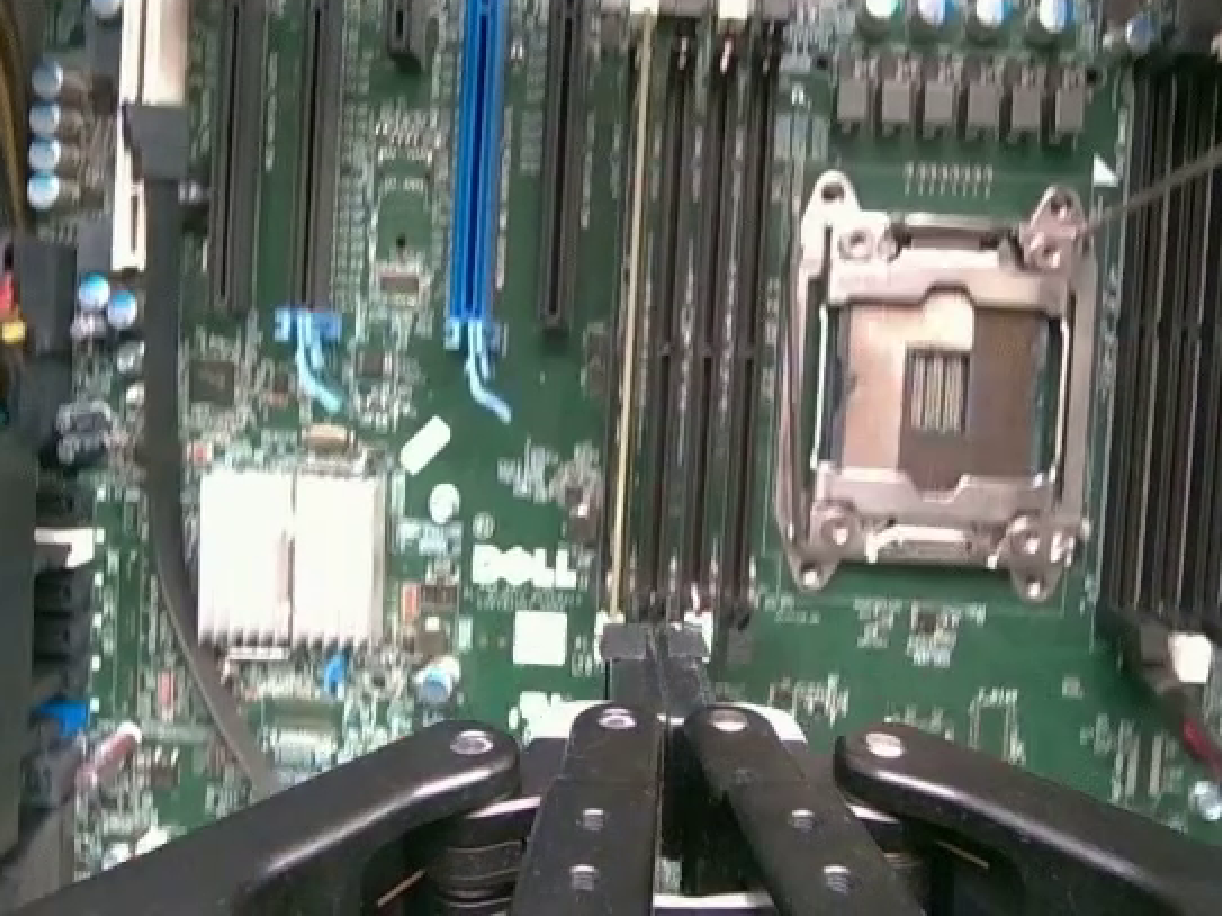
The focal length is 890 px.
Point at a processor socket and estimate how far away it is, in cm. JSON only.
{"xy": [937, 365], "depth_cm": 21.7}
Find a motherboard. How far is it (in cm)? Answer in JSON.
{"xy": [667, 257], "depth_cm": 21.9}
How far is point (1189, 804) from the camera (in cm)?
22.1
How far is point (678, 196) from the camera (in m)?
0.22
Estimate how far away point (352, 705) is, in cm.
22.7
